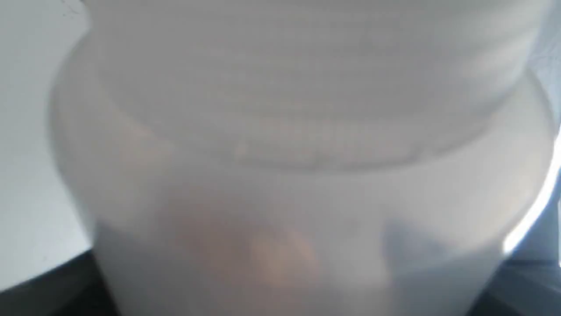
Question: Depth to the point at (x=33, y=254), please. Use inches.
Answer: about 11.0 inches

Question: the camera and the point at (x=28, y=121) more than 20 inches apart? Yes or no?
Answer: no

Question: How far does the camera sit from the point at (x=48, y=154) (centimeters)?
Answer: about 29.6 centimeters

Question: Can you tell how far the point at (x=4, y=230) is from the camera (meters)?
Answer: about 0.261 meters

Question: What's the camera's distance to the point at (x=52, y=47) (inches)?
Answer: about 12.1 inches

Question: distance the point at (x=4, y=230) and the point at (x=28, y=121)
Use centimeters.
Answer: about 7.7 centimeters

